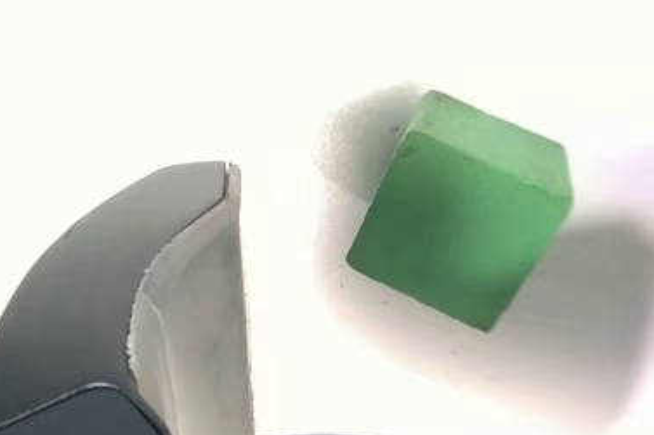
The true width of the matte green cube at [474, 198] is 3.9 centimetres.
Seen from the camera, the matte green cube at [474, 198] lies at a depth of 15.2 centimetres.
